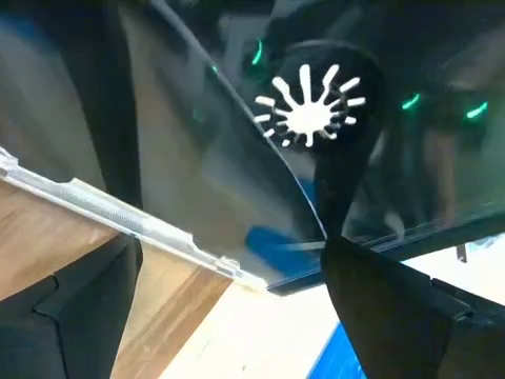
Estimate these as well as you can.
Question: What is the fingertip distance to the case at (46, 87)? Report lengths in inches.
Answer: 2.8 inches

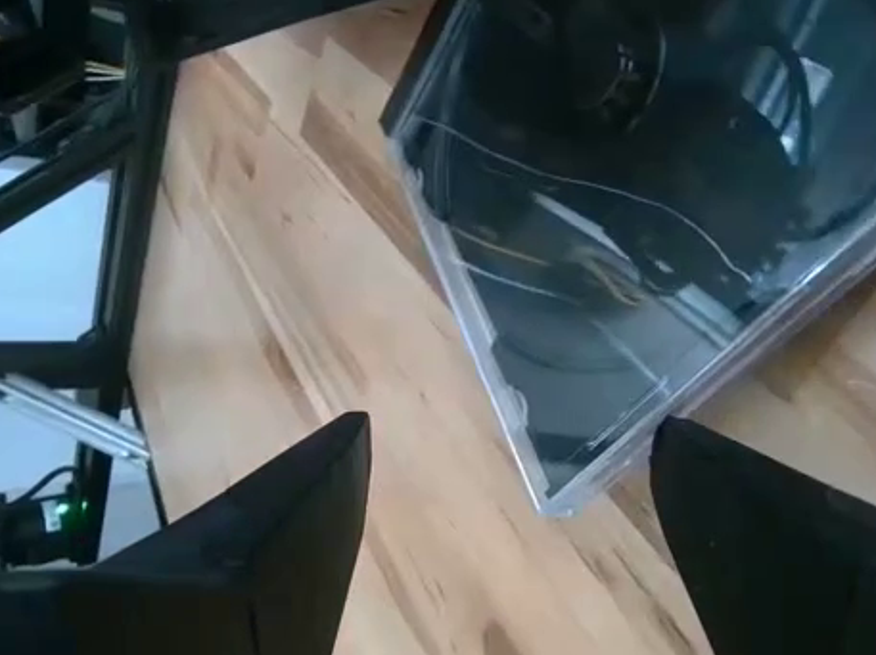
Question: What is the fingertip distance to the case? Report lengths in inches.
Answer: 2.8 inches

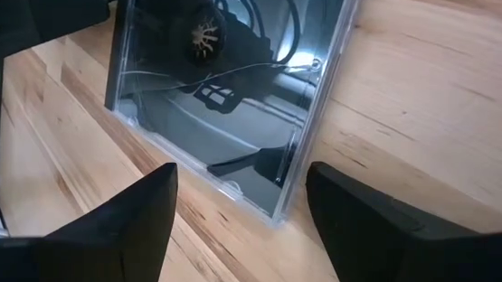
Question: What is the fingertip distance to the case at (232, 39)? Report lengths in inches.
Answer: 2.1 inches

